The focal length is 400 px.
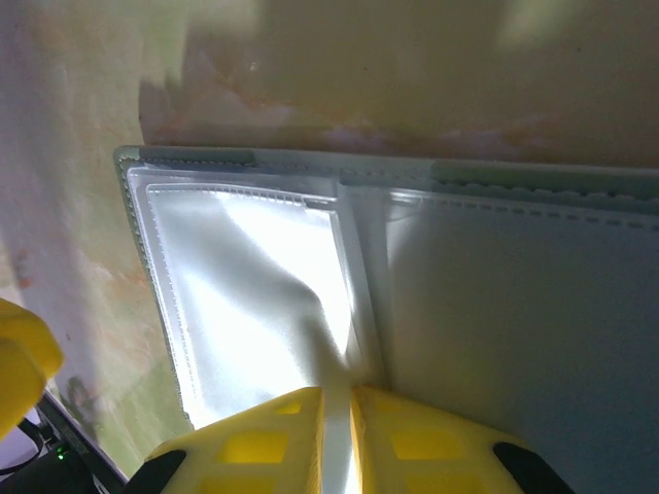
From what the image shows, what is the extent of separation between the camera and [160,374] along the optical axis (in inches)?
7.04

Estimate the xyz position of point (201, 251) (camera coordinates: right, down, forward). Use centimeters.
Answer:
(-3.5, 0.1, 10.8)

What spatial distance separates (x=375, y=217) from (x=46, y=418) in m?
0.420

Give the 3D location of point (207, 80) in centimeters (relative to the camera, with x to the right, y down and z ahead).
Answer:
(-2.9, -3.9, 9.4)

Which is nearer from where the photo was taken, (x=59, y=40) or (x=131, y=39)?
(x=131, y=39)

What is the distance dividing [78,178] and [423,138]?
153 millimetres

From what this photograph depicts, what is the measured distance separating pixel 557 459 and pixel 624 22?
2.60 inches

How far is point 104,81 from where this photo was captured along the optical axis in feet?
0.407

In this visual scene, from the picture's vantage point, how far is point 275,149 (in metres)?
0.086

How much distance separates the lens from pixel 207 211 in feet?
0.327

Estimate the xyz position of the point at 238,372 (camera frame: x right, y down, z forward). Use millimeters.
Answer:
(-28, 37, 120)

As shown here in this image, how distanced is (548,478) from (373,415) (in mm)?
30

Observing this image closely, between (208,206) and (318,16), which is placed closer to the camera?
(318,16)

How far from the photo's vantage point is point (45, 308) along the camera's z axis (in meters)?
0.275

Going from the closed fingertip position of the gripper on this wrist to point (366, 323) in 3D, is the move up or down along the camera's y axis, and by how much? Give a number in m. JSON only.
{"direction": "up", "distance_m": 0.021}

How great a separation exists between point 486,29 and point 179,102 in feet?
0.257

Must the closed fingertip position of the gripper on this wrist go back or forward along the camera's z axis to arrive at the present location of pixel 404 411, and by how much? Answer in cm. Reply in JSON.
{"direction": "back", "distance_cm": 1.7}

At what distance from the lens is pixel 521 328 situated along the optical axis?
6.3 cm

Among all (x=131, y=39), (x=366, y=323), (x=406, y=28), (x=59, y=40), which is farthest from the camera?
(x=59, y=40)

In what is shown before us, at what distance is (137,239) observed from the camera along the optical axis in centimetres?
14.1

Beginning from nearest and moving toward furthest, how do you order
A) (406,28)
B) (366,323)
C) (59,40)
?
(406,28), (366,323), (59,40)

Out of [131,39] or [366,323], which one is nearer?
[366,323]

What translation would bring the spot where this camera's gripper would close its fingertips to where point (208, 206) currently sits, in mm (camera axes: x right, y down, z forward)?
(-32, -47, 6)

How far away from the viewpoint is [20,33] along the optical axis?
15.0 cm

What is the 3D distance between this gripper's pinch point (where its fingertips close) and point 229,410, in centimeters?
5.9

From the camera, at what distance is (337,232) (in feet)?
0.255

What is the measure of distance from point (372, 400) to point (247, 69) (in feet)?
0.242
